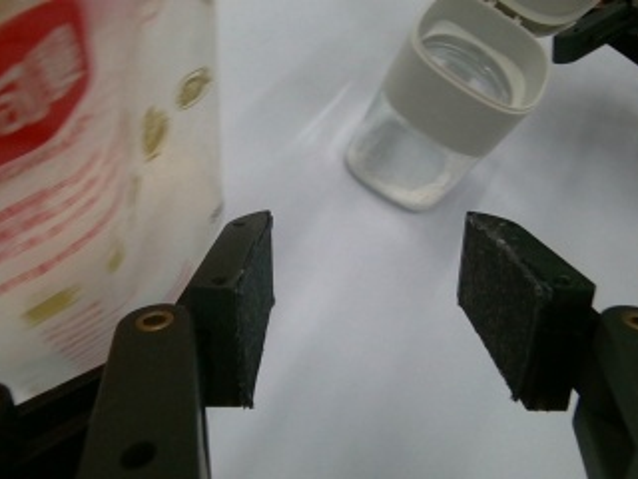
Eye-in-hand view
Work out how far the spot at pixel [529, 120] is from the camera's viewpoint. (in centimeters)
36.7
Where along the depth axis is the spot at pixel [377, 58], counting from the camera? (in centimeters)
34.9
Please determine how far apart the spot at pixel [455, 352] and the spot at pixel [381, 344] are. (in centimeters)
4.7
How far back from the lens is the spot at pixel [377, 440]? (in centimeters)
22.2
From where this photo was taken, how far away is the spot at pixel [325, 276]? (in centimeters)
25.4
How far is it from the spot at pixel [325, 276] over to the spot at pixel [471, 336]? (in centimeters)
9.8
Estimate, in the real 3D scene, the distance from the spot at pixel [529, 120] to the spot at pixel [377, 440]. (in centimeters)
29.2
What's the camera depth reading for the spot at pixel [381, 344]? (in centimeters)
24.6
